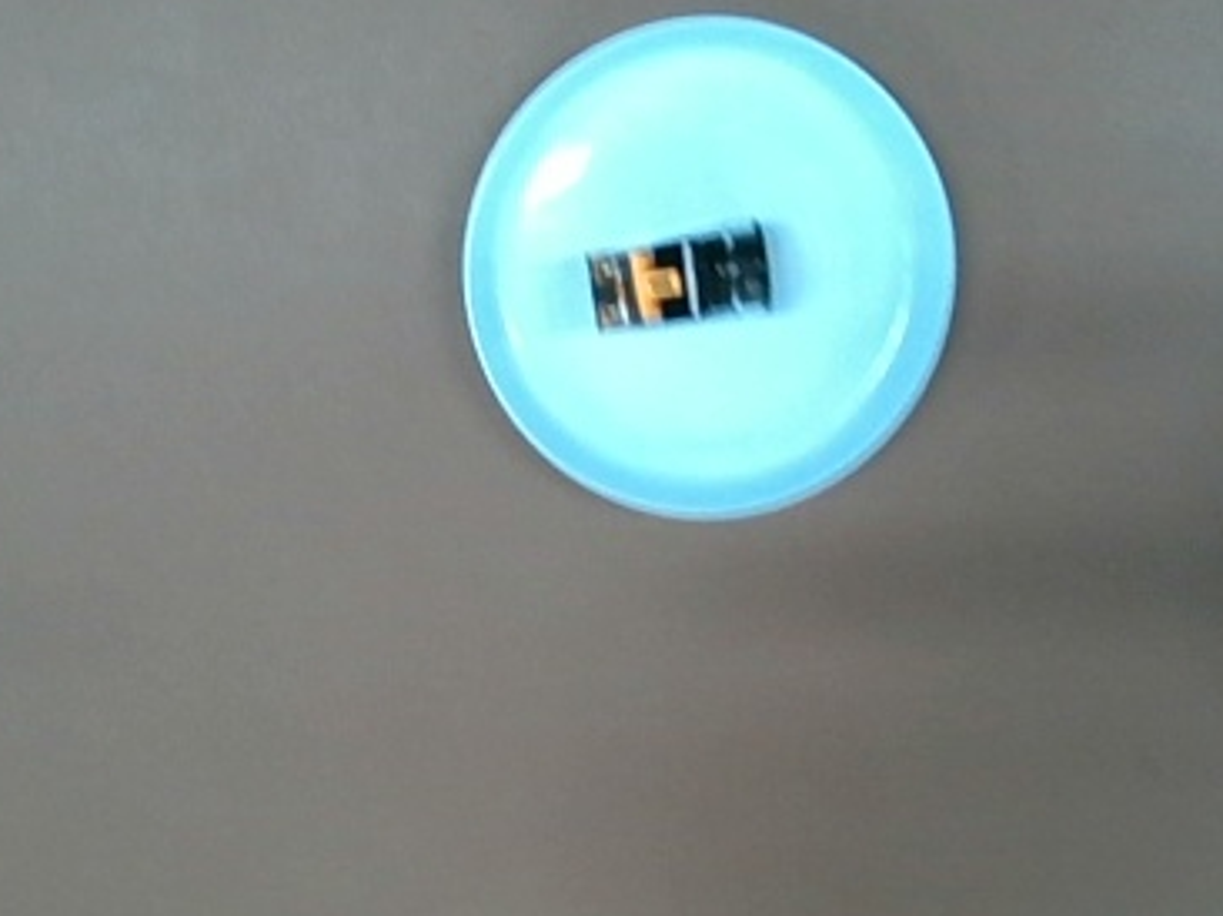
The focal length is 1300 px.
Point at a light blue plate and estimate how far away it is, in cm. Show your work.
Location: (693, 125)
Edges: (710, 18), (710, 516)
Apparent size = 516 − 18 = 498 px
Actual size ≈ 18.6 cm
Depth = focal length × actual size / apparent size = 1300 × 18.6 / 498 = 48.6 cm
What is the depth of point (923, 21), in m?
0.479
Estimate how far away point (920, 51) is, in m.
0.482
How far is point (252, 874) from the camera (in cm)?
59.4
